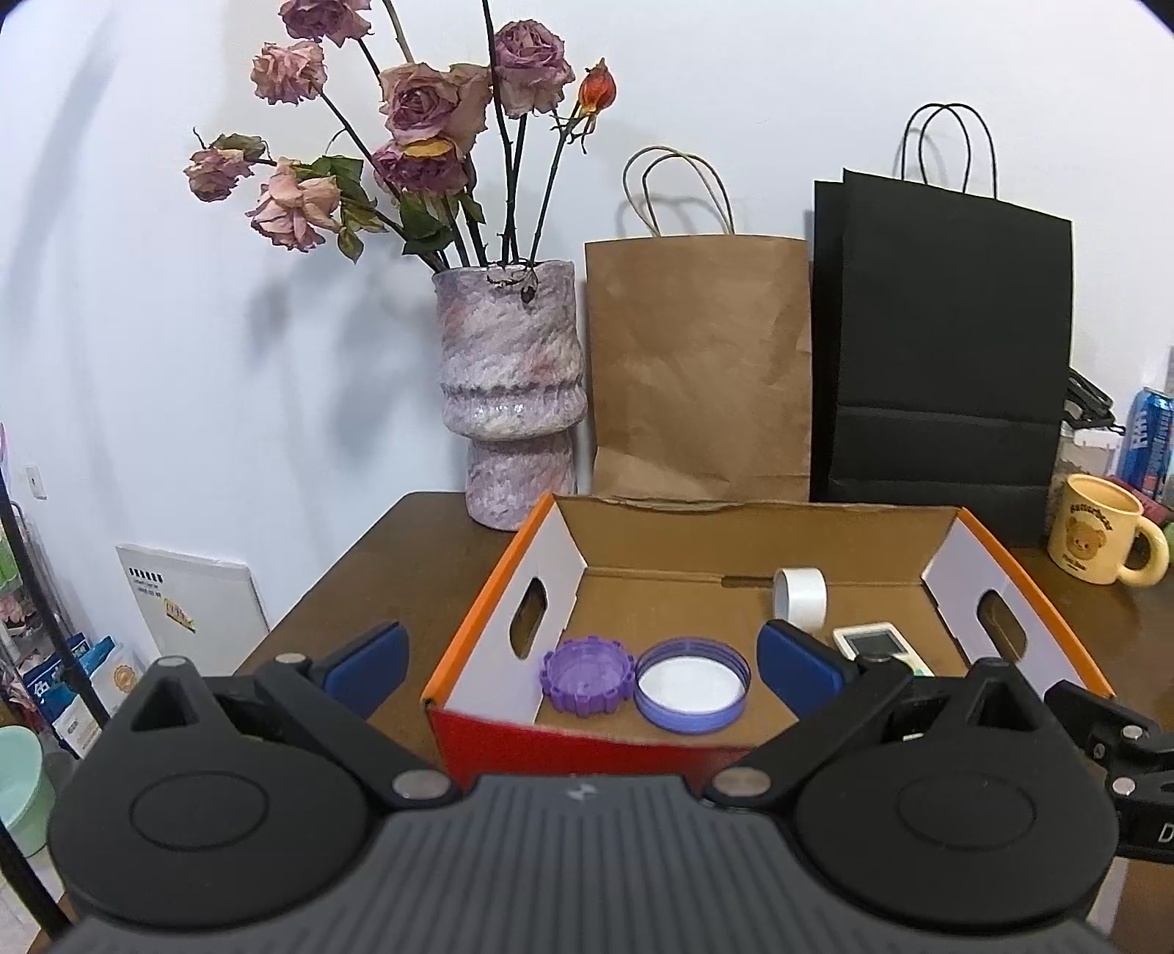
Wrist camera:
- Would the white tape roll have to shift to the right or to the left to be centred horizontally in the shot?
A. right
B. left
- B
- When the white liner is moved to the black bag located at (940, 353), does it go right or left in the photo?
A. left
B. right
- B
- width of the purple ridged lid less than 0.1 m?
A. No
B. Yes
- B
- Which direction, right or left, would a robot push the black bag located at (940, 353) to get it to the purple ridged lid?
A. left
B. right
- A
- When the black bag located at (940, 353) is moved to the orange-rimmed cardboard box located at (481, 610), does it go right or left in the photo?
A. left
B. right
- A
